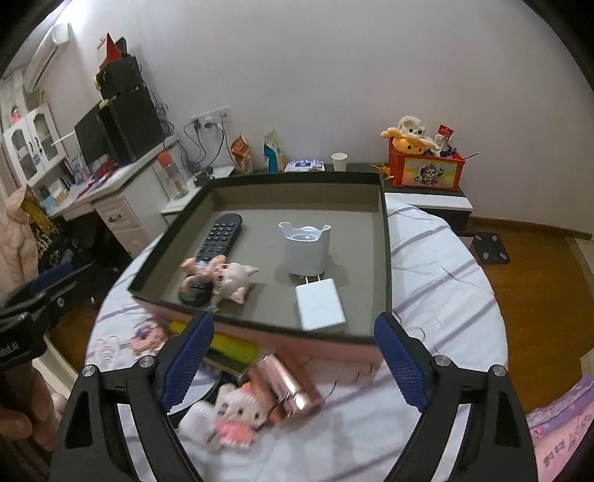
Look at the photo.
### Tell me the distance from the viewpoint to the spot at (x=458, y=264).
(1) 22.7 centimetres
(2) 62.5 centimetres
(3) 44.6 centimetres
(4) 31.8 centimetres
1

### The spot at (x=375, y=137) is how far from the spot at (x=458, y=264)?
(1) 136.0 centimetres
(2) 96.5 centimetres
(3) 68.5 centimetres
2

### Please tell me the depth of the spot at (x=287, y=435) as seen from the camera.
(1) 7.5 centimetres
(2) 14.9 centimetres
2

